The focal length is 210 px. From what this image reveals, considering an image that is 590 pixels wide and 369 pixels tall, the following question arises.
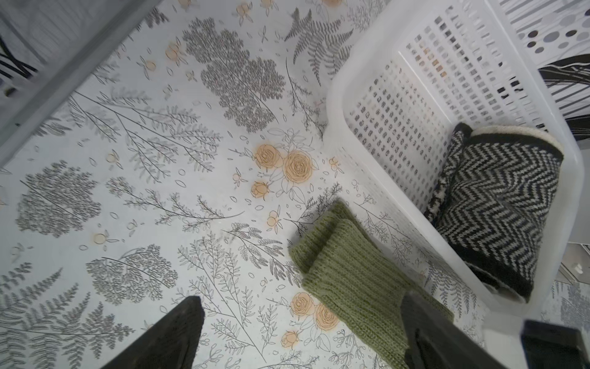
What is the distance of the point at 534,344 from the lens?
139 millimetres

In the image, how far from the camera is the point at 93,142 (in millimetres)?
197

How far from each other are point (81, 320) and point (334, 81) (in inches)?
11.91

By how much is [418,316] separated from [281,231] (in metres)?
0.191

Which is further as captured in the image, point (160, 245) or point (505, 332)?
point (160, 245)

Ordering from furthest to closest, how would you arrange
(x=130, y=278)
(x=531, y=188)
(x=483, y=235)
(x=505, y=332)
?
(x=531, y=188) → (x=483, y=235) → (x=130, y=278) → (x=505, y=332)

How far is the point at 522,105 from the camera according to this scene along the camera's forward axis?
290mm

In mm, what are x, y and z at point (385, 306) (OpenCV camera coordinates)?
(113, 147, 269)

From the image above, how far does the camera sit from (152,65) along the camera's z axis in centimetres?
21.5

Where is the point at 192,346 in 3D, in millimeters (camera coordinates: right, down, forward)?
(-44, 63, 86)

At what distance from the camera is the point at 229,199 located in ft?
0.775

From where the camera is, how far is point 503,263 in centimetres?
23.1

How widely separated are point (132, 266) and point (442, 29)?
456 mm

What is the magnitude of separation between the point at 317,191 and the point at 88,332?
26.3 cm

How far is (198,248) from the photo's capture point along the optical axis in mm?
224

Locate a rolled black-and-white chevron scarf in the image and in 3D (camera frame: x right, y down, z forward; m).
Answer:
(498,204), at (0.252, 0.022, 0.261)

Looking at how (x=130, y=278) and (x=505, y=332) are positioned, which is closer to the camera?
(x=505, y=332)

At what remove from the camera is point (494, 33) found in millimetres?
258
